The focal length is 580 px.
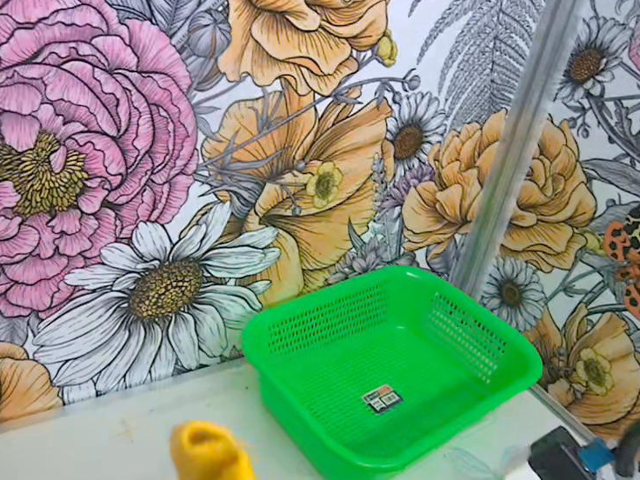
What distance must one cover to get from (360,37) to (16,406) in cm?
61.2

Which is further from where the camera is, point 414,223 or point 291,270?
point 414,223

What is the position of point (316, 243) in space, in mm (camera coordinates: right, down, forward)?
(-12, 4, 862)

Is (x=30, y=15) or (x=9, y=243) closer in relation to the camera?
(x=30, y=15)

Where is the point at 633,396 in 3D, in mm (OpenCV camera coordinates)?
(436, 205, 901)

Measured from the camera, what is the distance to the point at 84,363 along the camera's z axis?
0.733m

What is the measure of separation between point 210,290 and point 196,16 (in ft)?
1.119

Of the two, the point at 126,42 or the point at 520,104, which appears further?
the point at 520,104

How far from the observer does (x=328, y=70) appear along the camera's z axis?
73.2 centimetres

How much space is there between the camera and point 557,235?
0.959 meters

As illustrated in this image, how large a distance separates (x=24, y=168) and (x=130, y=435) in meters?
0.332

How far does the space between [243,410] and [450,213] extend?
46.1 centimetres

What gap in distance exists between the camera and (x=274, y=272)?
0.843 meters

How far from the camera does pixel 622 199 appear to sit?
870 millimetres

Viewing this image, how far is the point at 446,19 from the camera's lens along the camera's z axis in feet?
2.613

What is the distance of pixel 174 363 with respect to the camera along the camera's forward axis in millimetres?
819

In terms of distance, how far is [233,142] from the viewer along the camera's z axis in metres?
0.704

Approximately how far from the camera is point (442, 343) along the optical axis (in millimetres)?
951

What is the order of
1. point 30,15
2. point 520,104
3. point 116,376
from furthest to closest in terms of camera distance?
1. point 520,104
2. point 116,376
3. point 30,15

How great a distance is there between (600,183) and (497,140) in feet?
0.526

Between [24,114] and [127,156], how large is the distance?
118mm

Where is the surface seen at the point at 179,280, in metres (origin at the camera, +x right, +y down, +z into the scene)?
(-0.189, 0.049, 0.756)

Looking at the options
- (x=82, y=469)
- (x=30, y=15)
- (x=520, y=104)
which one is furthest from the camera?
(x=520, y=104)
